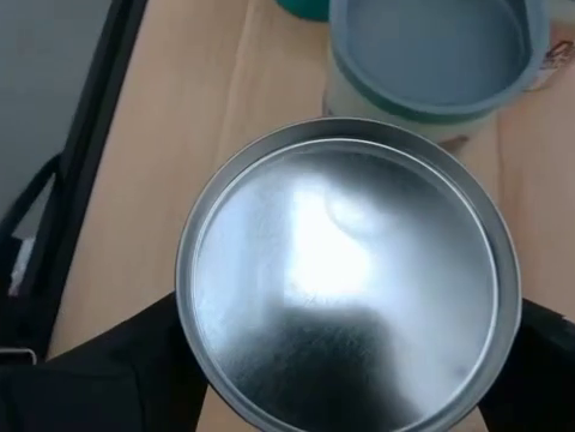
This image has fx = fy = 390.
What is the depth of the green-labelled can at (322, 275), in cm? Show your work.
Physical span ≈ 6.7 cm
Edge pixels: (176, 275), (518, 275)
Span in pixels = 518 − 176 = 342 px
Distance = focal length × physical span ÷ span in pixels = 390 × 6.7 ÷ 342 = 7.6 cm
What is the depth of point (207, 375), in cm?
7.1
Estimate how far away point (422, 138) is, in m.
0.086
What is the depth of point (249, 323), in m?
0.074
